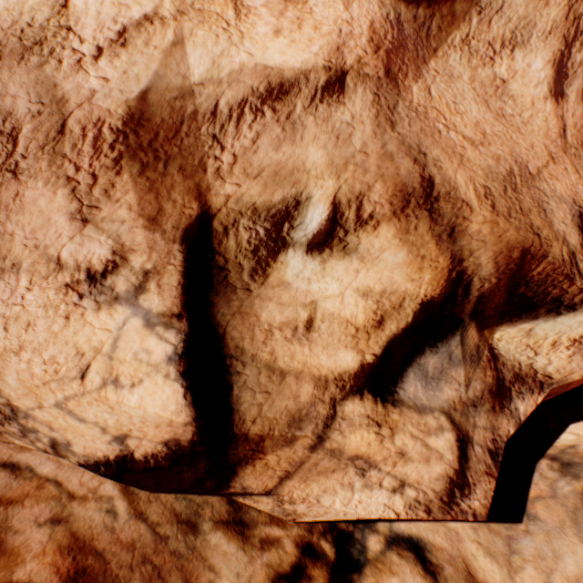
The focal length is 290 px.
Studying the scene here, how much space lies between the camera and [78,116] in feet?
6.34

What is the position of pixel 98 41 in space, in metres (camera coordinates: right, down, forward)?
(-1.29, -1.68, 1.96)

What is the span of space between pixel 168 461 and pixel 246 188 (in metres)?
2.25

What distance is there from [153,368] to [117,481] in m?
1.42

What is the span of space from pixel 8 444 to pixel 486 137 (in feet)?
16.5

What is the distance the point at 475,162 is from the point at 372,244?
1.12m

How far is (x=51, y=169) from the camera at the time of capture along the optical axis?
1.93 m

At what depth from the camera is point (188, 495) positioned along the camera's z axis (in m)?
2.77

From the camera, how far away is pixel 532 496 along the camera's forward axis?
360 cm

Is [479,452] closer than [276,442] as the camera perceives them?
No

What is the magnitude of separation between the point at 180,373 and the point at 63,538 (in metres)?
1.46

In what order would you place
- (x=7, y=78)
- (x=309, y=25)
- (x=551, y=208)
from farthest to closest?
(x=551, y=208) → (x=309, y=25) → (x=7, y=78)

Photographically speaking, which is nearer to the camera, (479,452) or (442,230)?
(442,230)

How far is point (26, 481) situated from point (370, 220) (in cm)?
345

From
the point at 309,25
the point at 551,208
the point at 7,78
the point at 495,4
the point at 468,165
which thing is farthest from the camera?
the point at 495,4

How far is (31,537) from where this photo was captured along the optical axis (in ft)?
6.66

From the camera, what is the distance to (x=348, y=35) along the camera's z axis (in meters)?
2.24

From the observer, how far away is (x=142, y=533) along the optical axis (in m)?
2.33

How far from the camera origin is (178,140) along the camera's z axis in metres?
2.15

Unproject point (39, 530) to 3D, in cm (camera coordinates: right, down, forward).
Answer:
(-180, 171, 208)

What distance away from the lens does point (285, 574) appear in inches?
97.6

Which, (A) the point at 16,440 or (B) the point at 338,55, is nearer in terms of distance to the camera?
(B) the point at 338,55

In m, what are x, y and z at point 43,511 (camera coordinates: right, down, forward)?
(-1.87, 1.66, 2.20)
